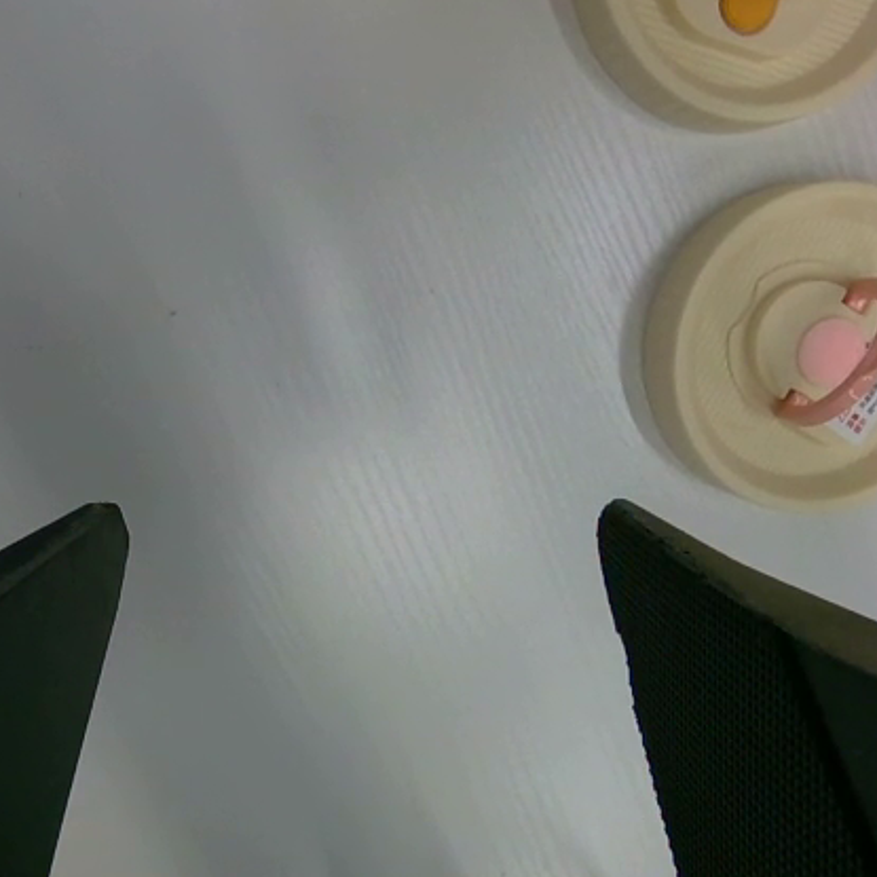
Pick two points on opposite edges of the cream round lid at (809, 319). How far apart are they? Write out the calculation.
True size ≈ 11.2 cm
Edges: (797, 186), (827, 503)
Apparent size = √((827 - 797)² + (503 - 186)²) = 318 px
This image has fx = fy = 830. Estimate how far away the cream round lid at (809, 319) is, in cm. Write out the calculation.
Distance from the camera = focal length × true size / apparent size = 830 × 11.2 / 318 = 29.2 cm
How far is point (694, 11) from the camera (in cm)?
25.6
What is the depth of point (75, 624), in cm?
12.6
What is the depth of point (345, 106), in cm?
26.4
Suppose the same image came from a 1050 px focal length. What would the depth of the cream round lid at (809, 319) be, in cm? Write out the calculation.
Distance from the camera = focal length × true size / apparent size = 1050 × 11.2 / 318 = 37.0 cm
